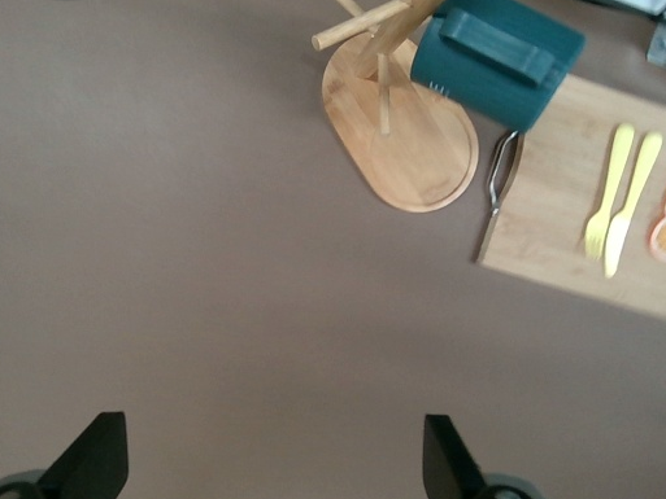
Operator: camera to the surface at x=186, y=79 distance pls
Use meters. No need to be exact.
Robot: It's roughly 0.55m from the lens.
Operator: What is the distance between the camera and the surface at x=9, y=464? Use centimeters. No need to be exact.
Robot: Looks like 59cm.
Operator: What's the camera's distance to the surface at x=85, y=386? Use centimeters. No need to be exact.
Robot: It's about 58cm away.
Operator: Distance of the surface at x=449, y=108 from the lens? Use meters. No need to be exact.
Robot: 0.59m from the camera.
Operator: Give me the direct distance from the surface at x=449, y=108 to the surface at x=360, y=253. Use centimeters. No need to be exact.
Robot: Around 20cm.
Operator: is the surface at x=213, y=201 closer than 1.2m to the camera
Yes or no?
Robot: yes
